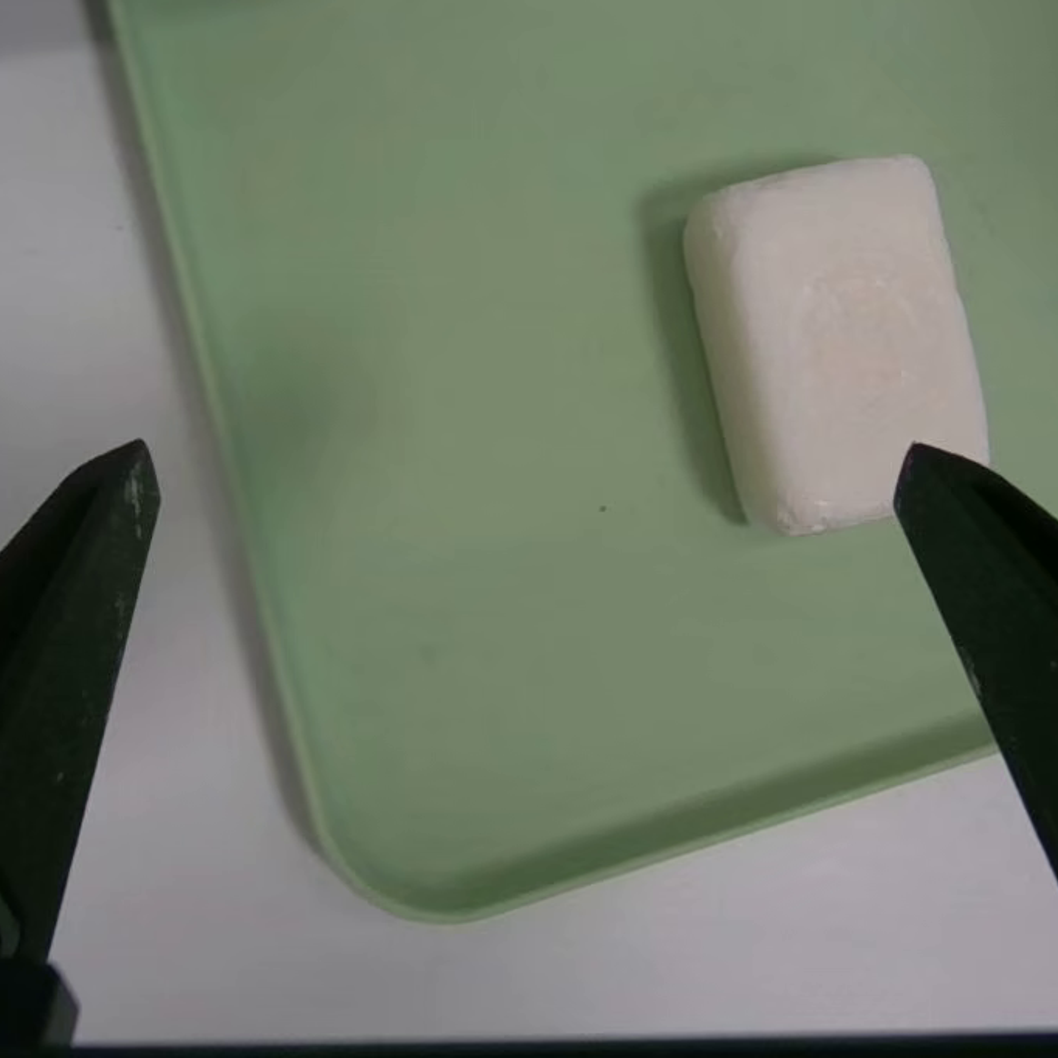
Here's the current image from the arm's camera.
| lens-to-white soap bar distance | 9.3 in |
| the white soap bar aperture needed | 2.5 in |
